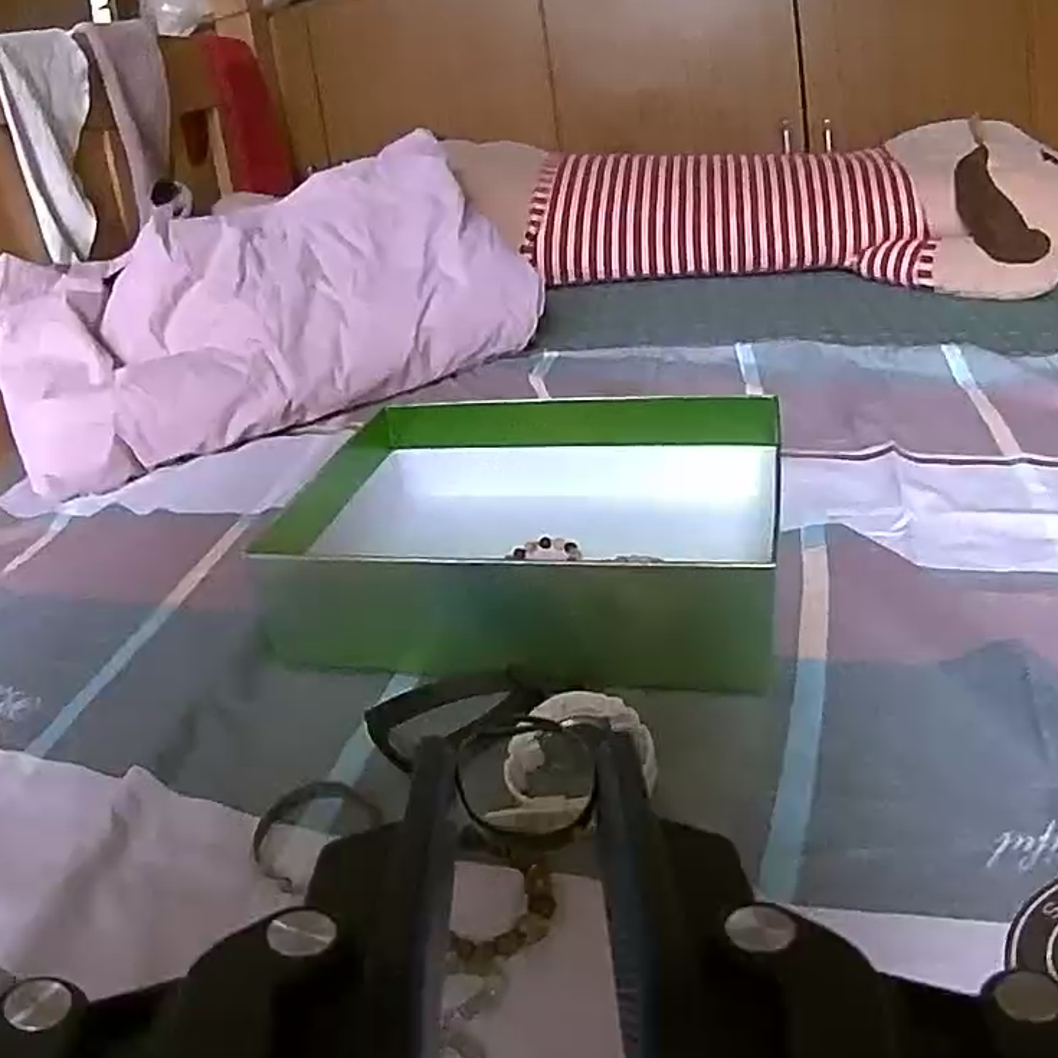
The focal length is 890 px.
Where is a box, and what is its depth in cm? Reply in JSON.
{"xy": [389, 566], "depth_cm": 42.5}
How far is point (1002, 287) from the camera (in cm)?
90.0
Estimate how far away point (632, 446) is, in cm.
58.3
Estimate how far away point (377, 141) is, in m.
1.32
